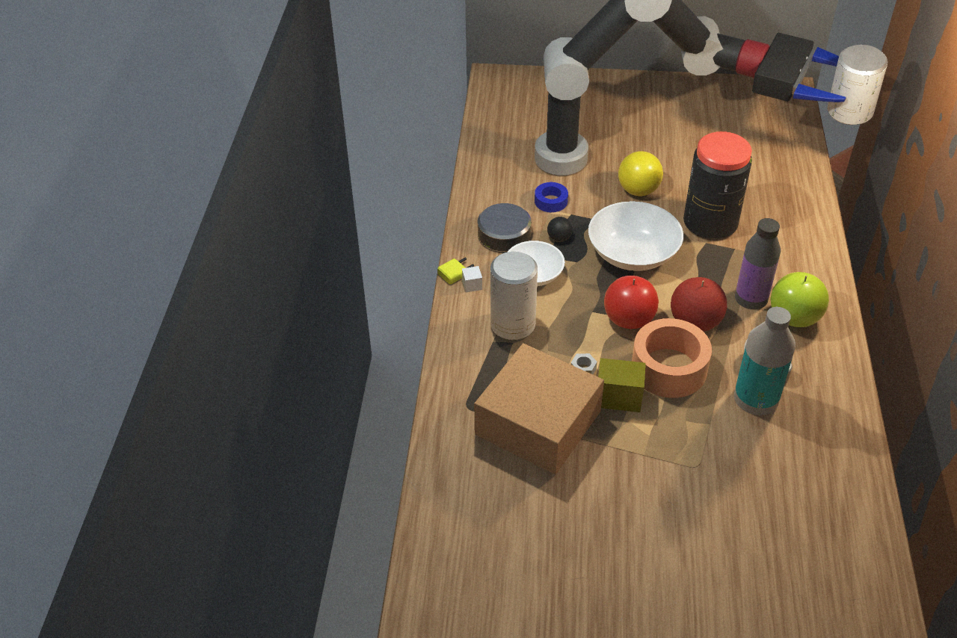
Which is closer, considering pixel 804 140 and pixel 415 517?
pixel 415 517

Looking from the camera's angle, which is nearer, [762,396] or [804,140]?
[762,396]

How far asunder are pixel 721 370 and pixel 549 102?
1.763 feet

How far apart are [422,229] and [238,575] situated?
1586mm

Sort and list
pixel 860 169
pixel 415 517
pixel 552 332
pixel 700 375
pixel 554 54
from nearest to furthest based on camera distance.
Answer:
1. pixel 415 517
2. pixel 700 375
3. pixel 552 332
4. pixel 554 54
5. pixel 860 169

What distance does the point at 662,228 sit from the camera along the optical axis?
174.4cm

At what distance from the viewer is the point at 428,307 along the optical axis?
2.892 m

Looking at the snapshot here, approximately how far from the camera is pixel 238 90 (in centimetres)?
357.4

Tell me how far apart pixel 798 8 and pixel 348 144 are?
5.600 ft

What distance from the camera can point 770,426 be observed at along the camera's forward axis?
1.500m

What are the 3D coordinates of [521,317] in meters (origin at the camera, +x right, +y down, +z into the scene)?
(0.061, -0.002, 1.575)

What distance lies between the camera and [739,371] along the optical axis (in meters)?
1.500

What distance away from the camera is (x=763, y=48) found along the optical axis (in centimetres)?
181.0

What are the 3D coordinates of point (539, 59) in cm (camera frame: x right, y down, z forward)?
(11.5, -48.9, 208.5)

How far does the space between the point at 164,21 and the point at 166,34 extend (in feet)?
0.293

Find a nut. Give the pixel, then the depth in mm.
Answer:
[585, 361], 1572 mm

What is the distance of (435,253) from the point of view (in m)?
3.033

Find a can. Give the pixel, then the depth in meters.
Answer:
[857, 84], 1.735 meters

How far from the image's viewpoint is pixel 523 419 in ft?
4.673
